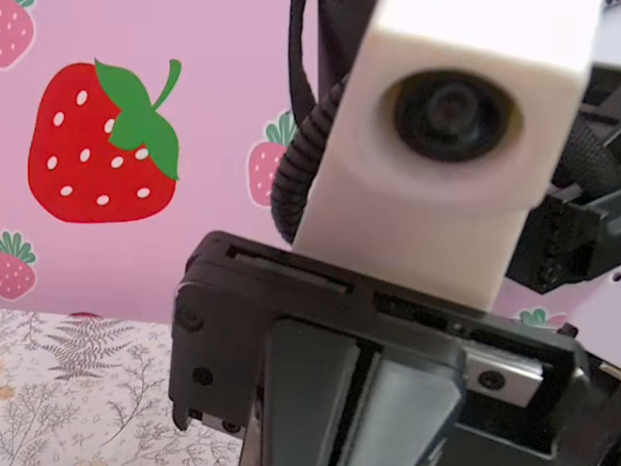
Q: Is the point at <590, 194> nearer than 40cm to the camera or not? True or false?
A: True
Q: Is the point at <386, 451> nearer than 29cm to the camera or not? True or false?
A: True
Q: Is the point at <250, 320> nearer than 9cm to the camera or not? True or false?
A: False
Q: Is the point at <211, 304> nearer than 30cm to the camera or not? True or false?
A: True
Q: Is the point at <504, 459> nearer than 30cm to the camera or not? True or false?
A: True
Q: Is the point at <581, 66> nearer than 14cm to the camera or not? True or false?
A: True
